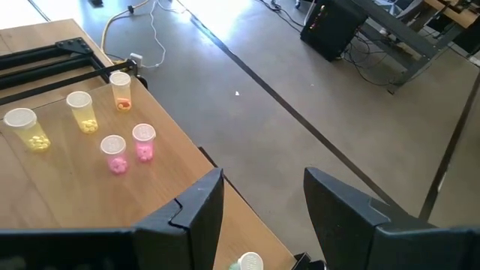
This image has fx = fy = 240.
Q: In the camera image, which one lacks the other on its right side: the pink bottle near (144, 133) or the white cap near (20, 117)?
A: the pink bottle
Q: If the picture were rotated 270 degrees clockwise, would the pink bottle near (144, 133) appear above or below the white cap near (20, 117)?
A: above
